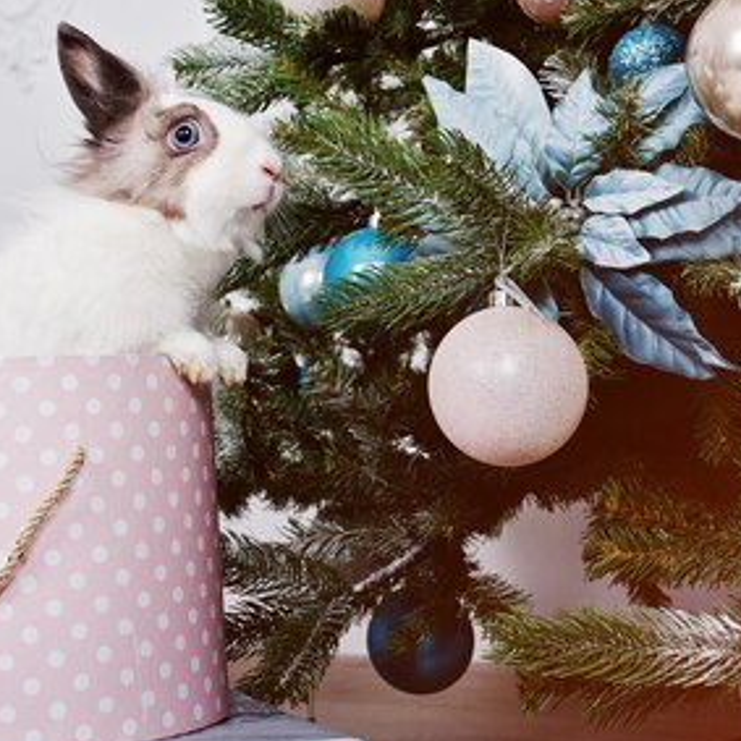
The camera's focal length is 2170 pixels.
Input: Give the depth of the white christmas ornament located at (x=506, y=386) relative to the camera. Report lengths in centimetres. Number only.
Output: 114.3
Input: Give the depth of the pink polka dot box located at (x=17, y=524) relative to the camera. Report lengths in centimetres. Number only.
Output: 112.9
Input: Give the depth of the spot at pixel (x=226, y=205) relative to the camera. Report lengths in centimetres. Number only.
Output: 131.9
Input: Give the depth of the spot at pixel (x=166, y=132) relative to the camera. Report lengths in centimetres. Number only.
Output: 133.8
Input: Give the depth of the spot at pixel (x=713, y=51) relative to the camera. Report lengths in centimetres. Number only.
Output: 113.2
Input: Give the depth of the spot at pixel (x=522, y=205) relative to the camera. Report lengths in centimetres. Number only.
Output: 121.5
